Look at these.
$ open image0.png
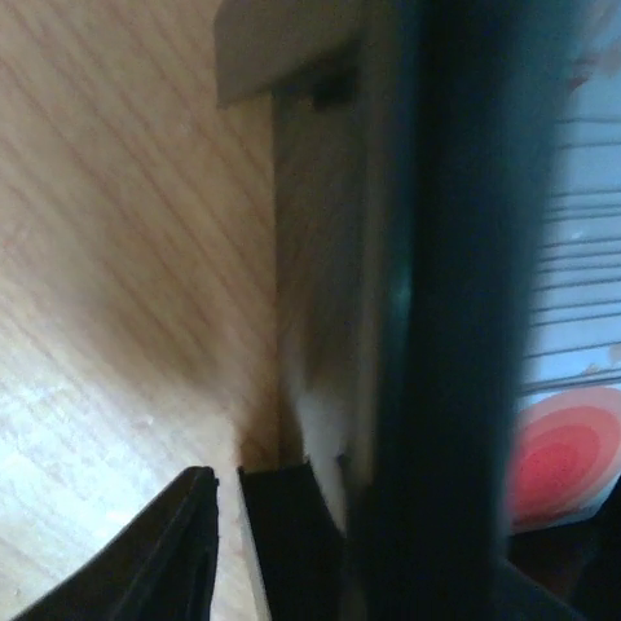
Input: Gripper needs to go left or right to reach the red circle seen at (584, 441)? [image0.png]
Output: Right.
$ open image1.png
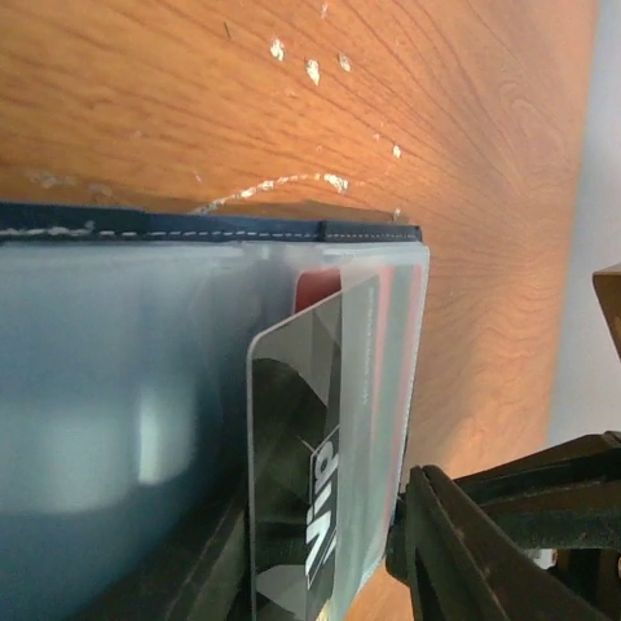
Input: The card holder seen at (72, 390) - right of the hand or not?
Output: No.
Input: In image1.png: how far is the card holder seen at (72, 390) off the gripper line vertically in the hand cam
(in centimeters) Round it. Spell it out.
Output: Up by four centimetres.
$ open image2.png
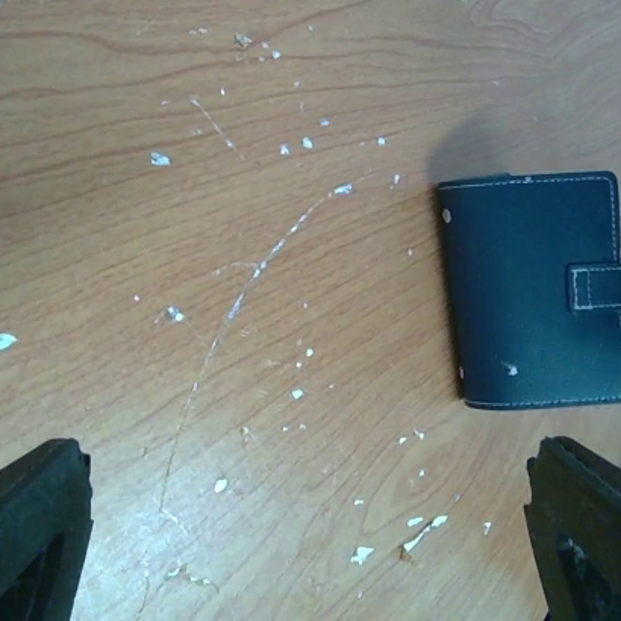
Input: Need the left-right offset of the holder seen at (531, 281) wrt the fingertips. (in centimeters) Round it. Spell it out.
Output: Right by ten centimetres.
